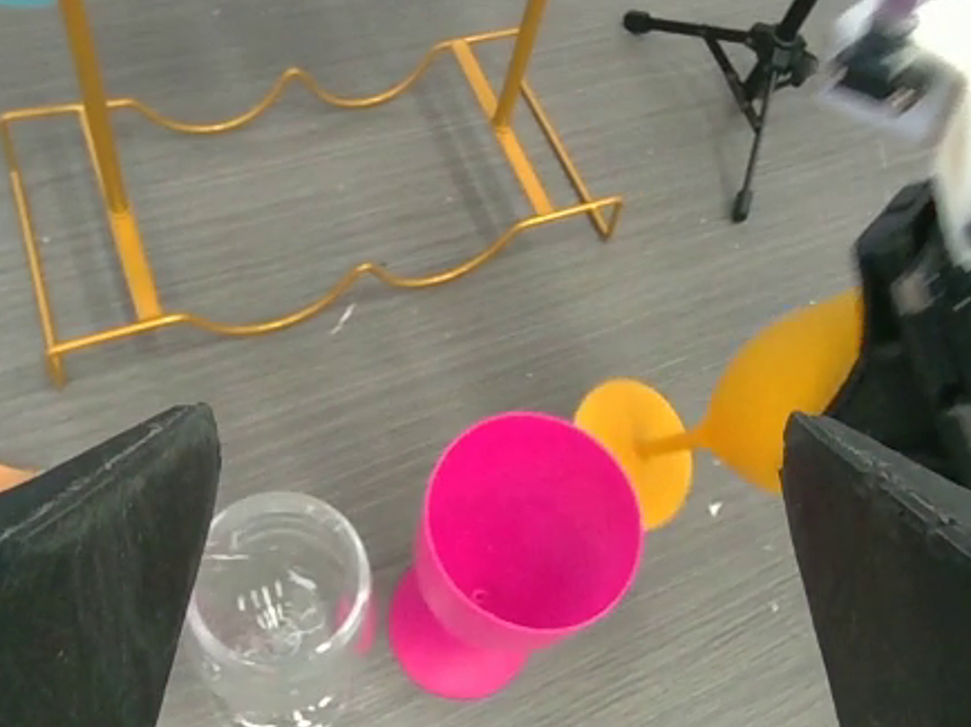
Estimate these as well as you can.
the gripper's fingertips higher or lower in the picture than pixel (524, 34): lower
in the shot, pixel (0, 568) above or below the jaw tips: below
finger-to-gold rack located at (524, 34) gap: 16.9 inches
